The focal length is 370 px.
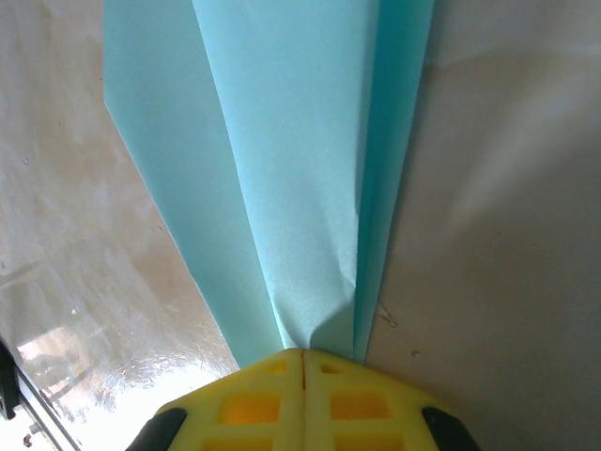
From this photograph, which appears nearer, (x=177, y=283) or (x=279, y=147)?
(x=279, y=147)

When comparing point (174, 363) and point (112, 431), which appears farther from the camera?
point (112, 431)

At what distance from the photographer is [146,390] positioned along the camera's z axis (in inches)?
6.07

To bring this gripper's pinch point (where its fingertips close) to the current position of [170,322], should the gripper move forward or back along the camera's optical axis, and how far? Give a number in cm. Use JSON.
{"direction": "forward", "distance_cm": 3.6}

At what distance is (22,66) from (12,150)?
0.161ft

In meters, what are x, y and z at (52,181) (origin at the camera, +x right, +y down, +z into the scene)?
(-0.110, -0.021, 0.161)

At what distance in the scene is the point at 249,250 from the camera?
0.096 metres

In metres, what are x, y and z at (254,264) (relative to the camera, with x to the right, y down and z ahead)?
(-0.012, 0.009, 0.096)

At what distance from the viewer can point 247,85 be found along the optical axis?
81mm

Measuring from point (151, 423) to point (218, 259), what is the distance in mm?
50

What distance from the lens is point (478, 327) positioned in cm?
6.6

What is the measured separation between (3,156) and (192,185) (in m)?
0.154

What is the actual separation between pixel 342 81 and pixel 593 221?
45mm

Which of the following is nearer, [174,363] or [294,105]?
[294,105]

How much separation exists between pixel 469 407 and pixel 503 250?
0.106ft

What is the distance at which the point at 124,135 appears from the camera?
0.389 feet

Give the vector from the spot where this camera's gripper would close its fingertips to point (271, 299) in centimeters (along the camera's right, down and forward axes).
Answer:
(-0.8, -1.8, 0.1)

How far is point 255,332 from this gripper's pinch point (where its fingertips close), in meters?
0.017

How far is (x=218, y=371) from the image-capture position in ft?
0.390

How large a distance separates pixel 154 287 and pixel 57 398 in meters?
0.176

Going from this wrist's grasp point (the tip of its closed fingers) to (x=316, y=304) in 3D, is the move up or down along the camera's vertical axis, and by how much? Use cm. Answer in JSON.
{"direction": "up", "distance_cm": 1.8}

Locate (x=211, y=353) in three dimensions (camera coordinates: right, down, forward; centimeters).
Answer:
(-2.9, 4.0, 11.9)

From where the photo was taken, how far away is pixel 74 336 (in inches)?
7.52

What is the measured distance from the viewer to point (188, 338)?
0.125m

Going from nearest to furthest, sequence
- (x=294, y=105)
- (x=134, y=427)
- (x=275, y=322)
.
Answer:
1. (x=294, y=105)
2. (x=275, y=322)
3. (x=134, y=427)

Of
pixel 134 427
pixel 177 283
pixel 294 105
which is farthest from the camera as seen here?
pixel 134 427

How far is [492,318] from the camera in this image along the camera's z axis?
0.064 metres
